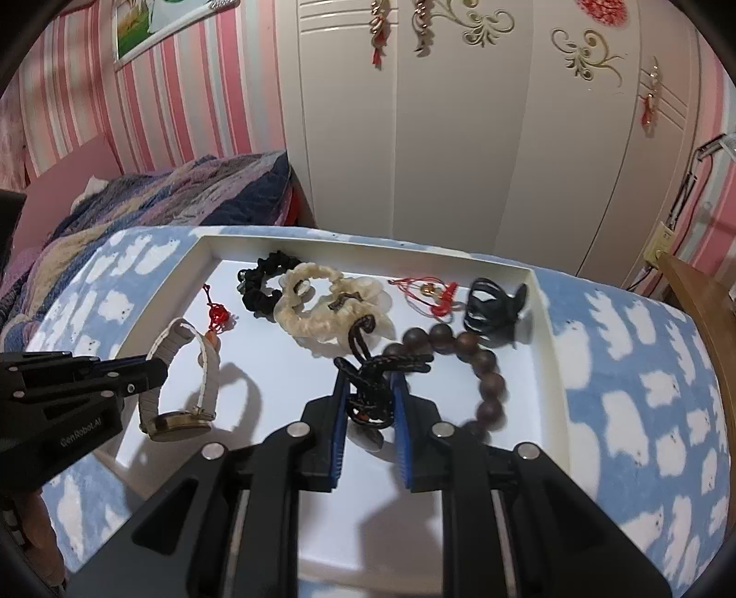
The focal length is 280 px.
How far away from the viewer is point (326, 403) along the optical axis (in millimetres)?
92

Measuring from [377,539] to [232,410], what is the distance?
0.416ft

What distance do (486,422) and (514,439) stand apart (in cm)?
3.0

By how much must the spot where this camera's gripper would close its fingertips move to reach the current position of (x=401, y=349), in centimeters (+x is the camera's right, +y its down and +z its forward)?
(2.1, -0.5, 5.7)

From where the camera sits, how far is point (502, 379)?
0.549 feet

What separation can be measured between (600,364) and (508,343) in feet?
0.33

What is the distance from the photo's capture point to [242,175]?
3.217ft

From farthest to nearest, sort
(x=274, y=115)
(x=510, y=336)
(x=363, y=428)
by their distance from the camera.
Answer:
1. (x=274, y=115)
2. (x=510, y=336)
3. (x=363, y=428)

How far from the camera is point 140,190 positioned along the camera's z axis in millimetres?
1040

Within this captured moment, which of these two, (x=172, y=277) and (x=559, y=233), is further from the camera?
(x=559, y=233)

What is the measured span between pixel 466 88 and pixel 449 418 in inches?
33.71

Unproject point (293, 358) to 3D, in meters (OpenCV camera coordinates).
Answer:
(-0.055, 0.041, 0.199)

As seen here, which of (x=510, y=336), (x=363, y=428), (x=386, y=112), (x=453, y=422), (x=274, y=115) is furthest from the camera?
(x=274, y=115)

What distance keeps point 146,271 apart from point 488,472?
0.38 m

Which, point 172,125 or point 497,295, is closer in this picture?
point 497,295

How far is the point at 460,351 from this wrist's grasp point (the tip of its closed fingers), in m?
0.09

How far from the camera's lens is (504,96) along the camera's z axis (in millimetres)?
593

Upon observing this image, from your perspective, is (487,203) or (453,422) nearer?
(453,422)

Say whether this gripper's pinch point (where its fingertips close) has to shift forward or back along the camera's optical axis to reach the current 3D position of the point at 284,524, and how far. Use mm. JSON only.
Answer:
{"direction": "back", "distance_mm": 87}

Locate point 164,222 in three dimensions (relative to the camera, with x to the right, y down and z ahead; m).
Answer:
(-0.722, -0.282, 0.782)

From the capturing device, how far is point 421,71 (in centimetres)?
60.7

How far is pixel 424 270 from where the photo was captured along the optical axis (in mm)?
241

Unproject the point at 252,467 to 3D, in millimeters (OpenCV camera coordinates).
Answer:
(-32, 46, 64)

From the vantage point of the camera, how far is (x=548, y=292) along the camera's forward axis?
0.24 m

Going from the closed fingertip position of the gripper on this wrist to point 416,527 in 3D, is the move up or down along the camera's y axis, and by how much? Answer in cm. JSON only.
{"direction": "down", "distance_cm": 9.2}

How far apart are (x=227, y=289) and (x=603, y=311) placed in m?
0.38

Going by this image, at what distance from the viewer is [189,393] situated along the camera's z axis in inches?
6.92
